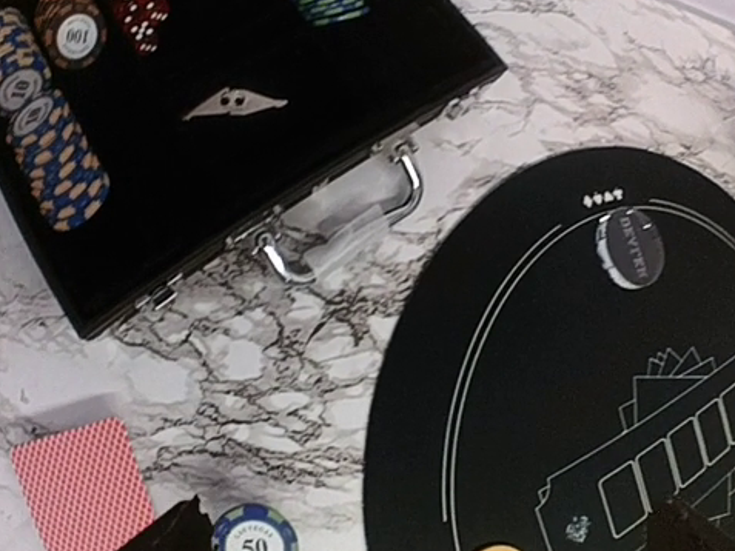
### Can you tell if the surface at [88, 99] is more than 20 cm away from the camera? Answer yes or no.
yes

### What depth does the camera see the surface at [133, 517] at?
21.5 cm

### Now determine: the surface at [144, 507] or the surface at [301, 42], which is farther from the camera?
the surface at [301, 42]

